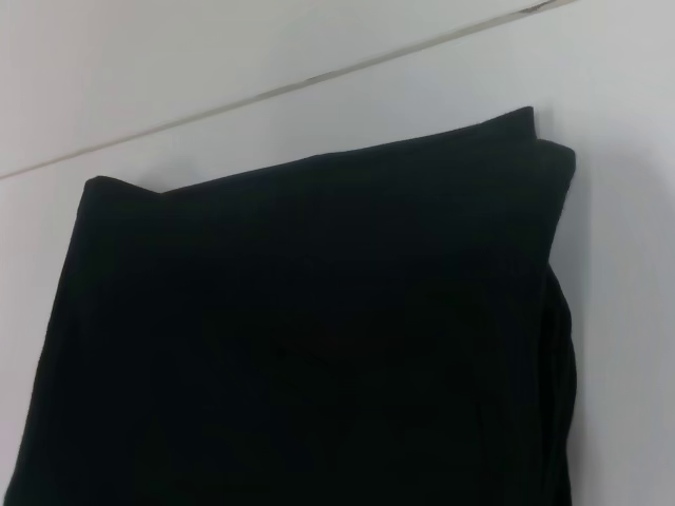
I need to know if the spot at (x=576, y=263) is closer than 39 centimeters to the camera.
Yes

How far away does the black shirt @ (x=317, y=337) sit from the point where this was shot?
27.1 centimeters

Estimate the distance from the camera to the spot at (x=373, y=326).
25.9 centimeters

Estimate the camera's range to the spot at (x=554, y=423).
21.7 centimeters

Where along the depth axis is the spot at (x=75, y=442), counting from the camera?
31.2 centimeters

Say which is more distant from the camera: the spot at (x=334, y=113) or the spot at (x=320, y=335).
The spot at (x=334, y=113)

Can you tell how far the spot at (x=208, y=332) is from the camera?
30.0 centimeters

